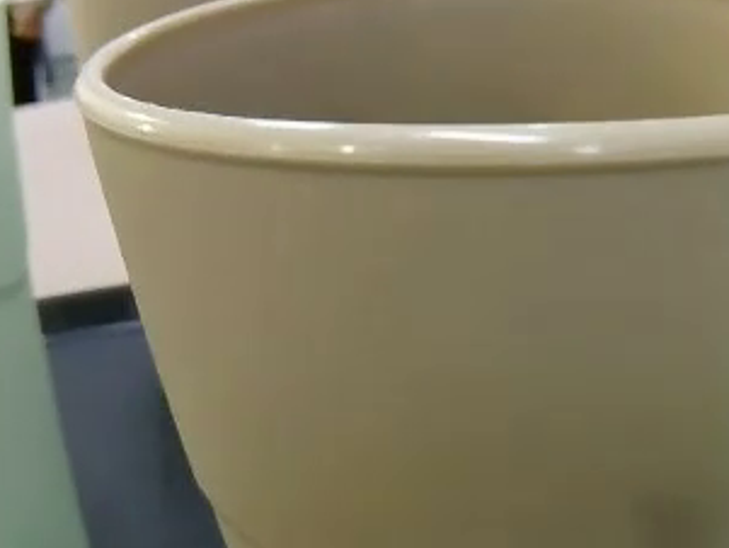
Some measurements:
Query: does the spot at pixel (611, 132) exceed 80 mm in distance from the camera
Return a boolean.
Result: False
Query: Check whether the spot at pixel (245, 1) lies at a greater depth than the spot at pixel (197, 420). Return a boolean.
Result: True
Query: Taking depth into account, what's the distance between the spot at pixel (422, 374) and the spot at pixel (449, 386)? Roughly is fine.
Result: 2 mm
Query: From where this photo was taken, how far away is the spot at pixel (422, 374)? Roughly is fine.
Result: 56 mm
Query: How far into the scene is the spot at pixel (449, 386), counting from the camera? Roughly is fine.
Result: 57 mm
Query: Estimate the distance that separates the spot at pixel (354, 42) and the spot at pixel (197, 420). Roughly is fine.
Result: 59 mm
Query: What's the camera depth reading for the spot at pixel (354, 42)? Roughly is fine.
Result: 112 mm
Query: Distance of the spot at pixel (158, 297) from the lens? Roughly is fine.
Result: 67 mm
